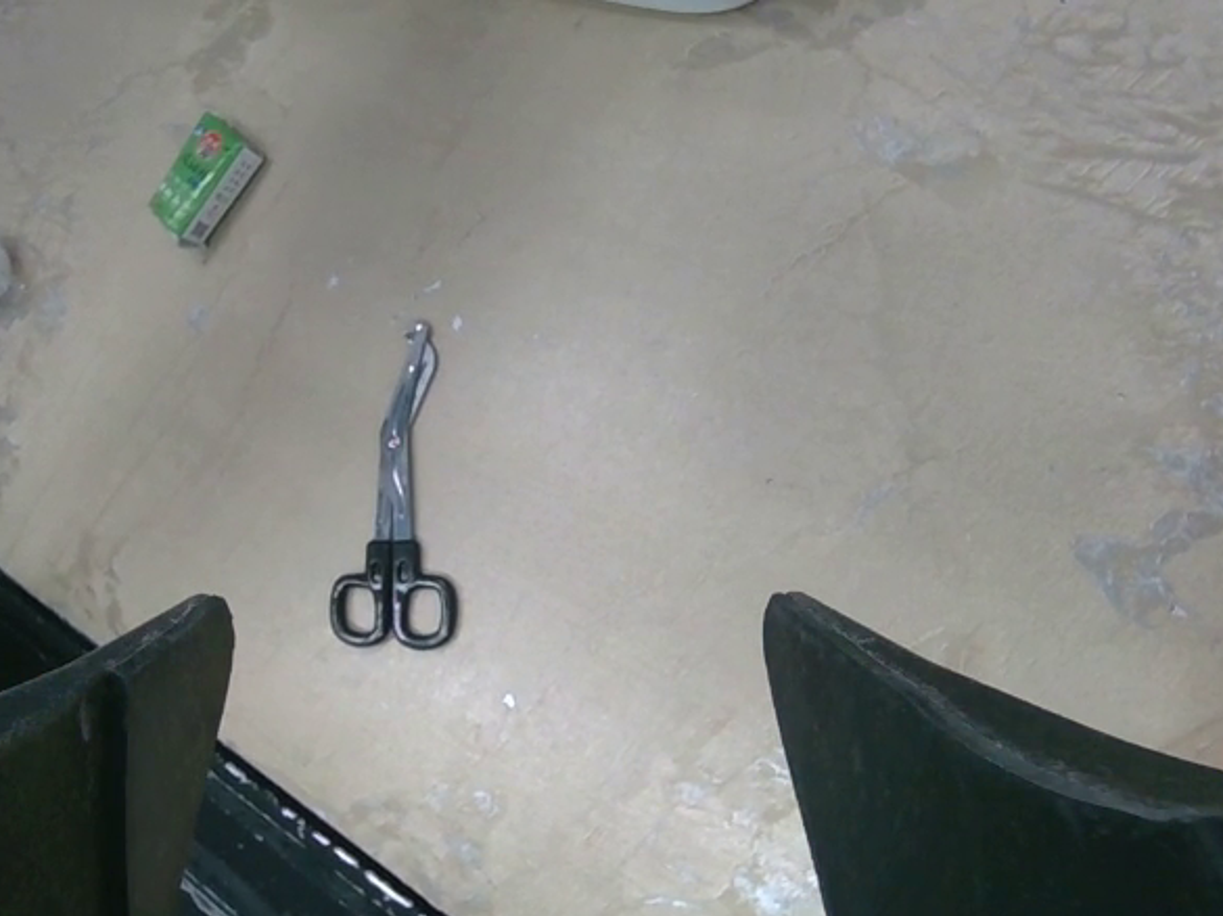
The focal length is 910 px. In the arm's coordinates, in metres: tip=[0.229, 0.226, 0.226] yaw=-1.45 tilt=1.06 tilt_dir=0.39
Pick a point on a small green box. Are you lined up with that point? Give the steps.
Small green box: at (208, 178)
Where the gripper would land if lowered vertically: (746, 608)
Offset right in the image ≈ -0.247 m
Offset up in the image ≈ 0.206 m
Image right, in the arm's axes = (cos(yaw), sin(yaw)) = (cos(-1.45), sin(-1.45)) = (0.121, -0.993)
Image up, in the arm's axes = (-sin(yaw), cos(yaw)) = (0.993, 0.121)
Move = offset right * image right + offset up * image up = -0.247 * (0.121, -0.993) + 0.206 * (0.993, 0.121) = (0.175, 0.270) m
Goal = tip + move = (0.229, 0.226) + (0.175, 0.270) = (0.404, 0.496) m
Distance to move = sqrt(0.175^2 + 0.270^2) = 0.322 m
Lined up (within 0.02 m)? 0.322 >= 0.02, so no
